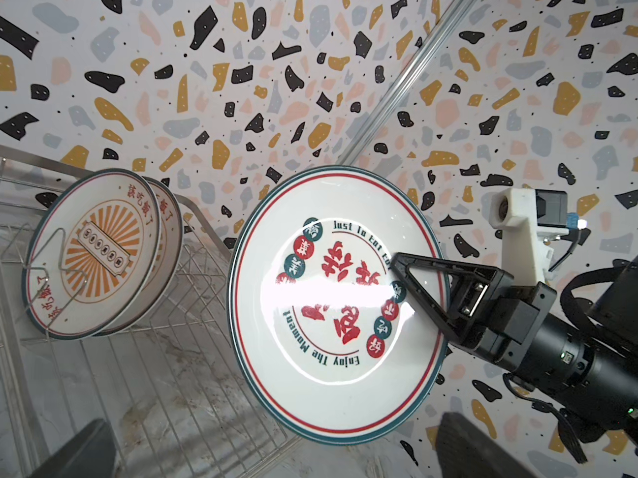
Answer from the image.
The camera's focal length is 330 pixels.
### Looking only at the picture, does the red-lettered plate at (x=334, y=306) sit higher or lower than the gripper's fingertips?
higher

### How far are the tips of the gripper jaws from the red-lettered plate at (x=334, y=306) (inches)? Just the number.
7

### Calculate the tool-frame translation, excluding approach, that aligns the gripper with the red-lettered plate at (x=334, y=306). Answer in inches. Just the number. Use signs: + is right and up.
2, -3

